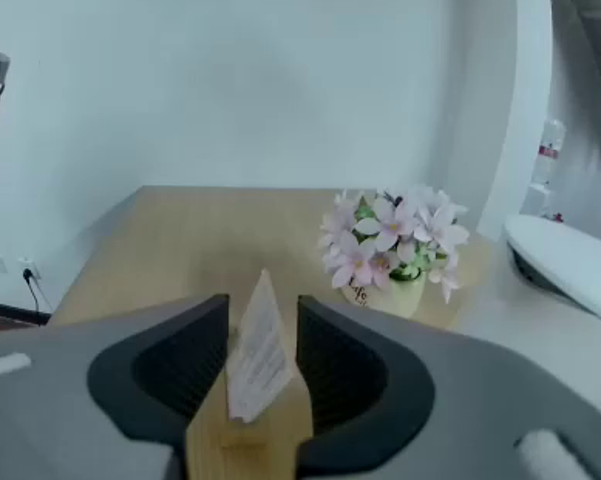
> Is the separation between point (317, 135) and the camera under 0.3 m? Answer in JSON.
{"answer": false}
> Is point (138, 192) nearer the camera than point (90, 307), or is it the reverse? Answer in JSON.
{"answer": "point (90, 307)"}
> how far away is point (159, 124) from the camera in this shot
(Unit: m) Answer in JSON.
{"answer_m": 0.528}
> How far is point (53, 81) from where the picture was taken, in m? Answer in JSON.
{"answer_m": 0.335}
